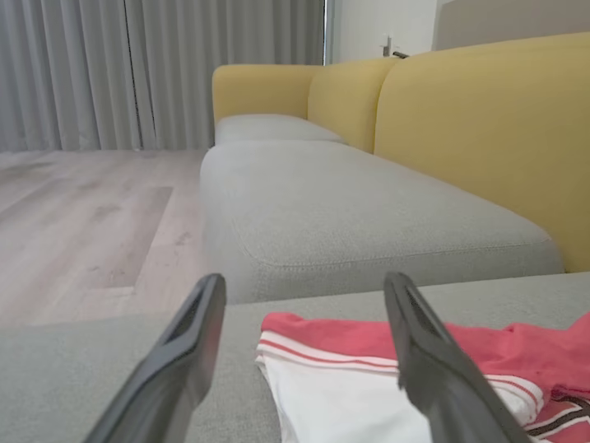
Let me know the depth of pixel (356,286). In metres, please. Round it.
Approximately 0.54 m
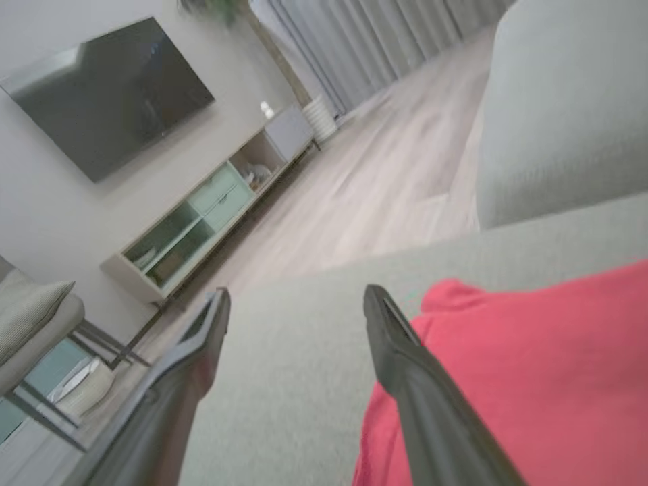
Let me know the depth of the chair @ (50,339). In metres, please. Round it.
Approximately 1.14 m
